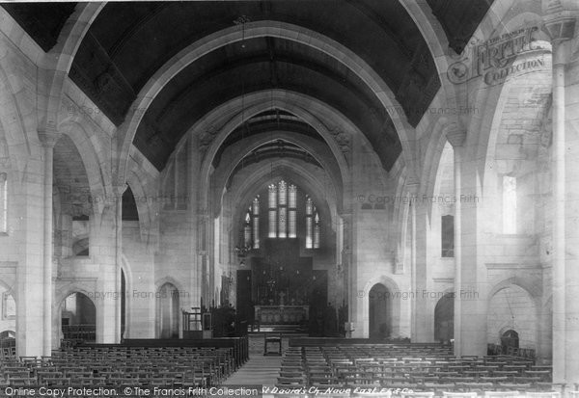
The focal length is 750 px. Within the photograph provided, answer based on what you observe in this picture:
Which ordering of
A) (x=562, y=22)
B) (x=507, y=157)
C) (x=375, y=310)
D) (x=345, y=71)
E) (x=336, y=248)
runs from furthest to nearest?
(x=336, y=248) → (x=375, y=310) → (x=345, y=71) → (x=507, y=157) → (x=562, y=22)

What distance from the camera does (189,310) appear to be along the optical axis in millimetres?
39375

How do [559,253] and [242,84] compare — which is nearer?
[559,253]

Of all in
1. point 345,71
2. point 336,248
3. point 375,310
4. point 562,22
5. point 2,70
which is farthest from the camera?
point 336,248

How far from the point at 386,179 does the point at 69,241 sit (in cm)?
1668

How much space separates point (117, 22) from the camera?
25.0m

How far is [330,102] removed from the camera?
4028cm

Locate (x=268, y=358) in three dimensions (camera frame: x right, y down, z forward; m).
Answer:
(-0.88, 6.78, 31.77)

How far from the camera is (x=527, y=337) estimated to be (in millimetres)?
26312

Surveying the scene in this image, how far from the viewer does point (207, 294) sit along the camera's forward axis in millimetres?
42156

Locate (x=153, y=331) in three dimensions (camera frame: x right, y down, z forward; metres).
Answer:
(-6.84, 6.67, 37.88)

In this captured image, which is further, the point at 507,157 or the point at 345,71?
the point at 345,71

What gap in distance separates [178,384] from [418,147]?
18393 millimetres

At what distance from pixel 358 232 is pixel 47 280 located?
827 inches

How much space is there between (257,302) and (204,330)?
967 inches

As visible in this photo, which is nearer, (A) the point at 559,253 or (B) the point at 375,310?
(A) the point at 559,253

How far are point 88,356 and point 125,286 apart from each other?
1862cm

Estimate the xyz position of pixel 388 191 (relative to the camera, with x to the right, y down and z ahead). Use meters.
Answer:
(5.25, -0.41, 39.88)

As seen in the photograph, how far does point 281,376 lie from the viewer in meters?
14.4

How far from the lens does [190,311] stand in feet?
129

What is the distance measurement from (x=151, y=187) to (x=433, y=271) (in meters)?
15.6

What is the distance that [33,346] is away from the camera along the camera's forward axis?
2053 centimetres

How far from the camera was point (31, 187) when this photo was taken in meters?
20.6
